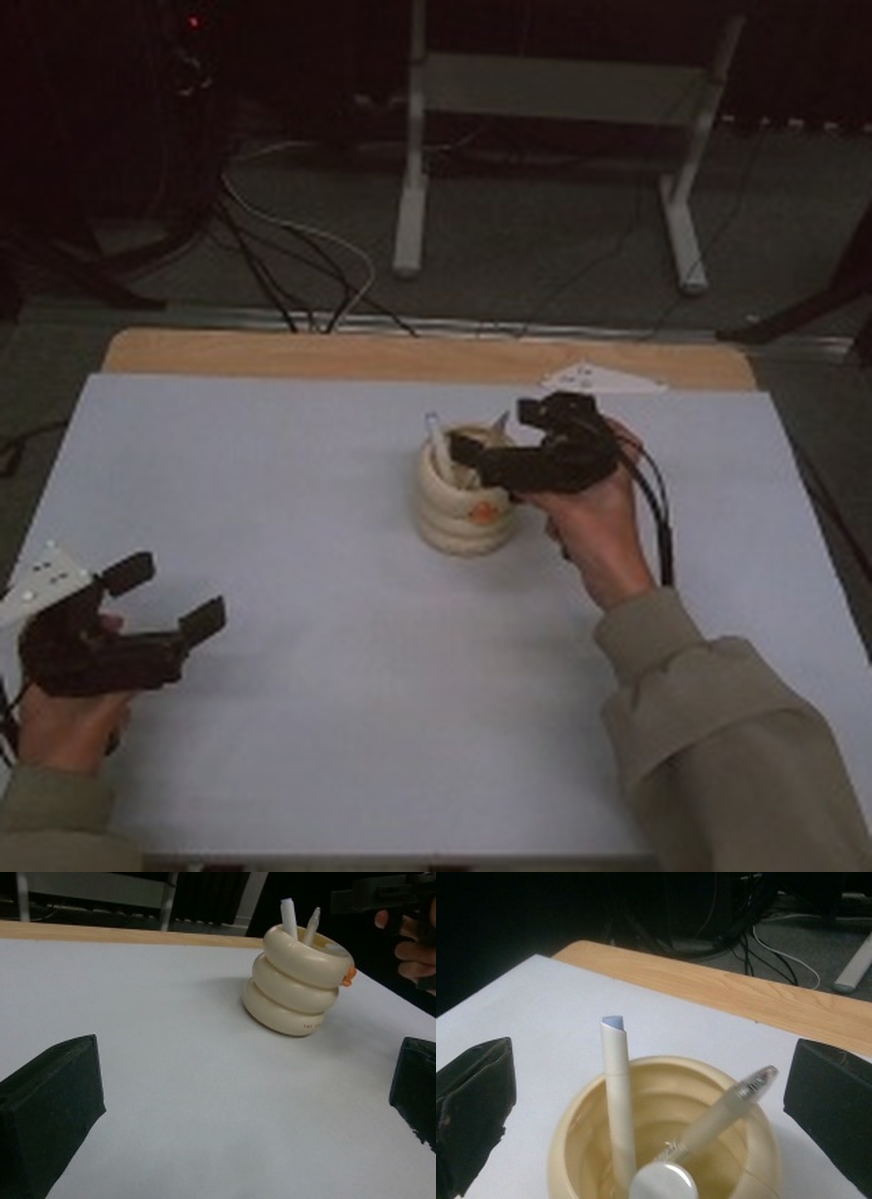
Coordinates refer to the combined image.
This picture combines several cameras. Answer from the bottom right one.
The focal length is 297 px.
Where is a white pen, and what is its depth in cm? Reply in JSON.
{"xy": [618, 1097], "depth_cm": 14.6}
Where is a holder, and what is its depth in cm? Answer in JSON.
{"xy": [752, 1143], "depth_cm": 11.4}
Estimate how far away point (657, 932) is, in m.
1.490
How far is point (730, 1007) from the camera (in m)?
0.347
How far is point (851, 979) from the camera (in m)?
1.145
